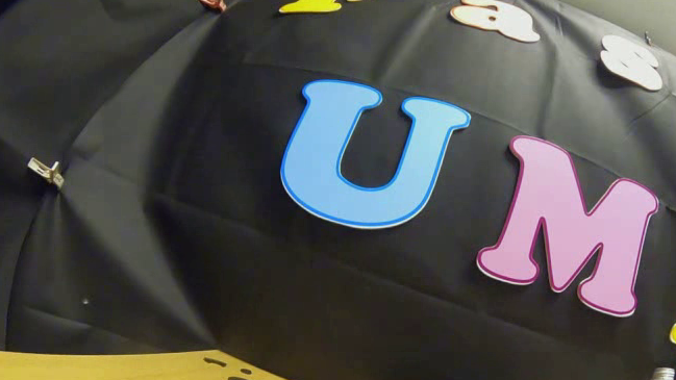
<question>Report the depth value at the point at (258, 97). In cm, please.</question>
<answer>75.3 cm</answer>
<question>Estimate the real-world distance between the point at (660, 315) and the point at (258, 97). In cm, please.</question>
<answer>105.3 cm</answer>
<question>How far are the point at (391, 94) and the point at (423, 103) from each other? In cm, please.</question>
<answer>7.5 cm</answer>
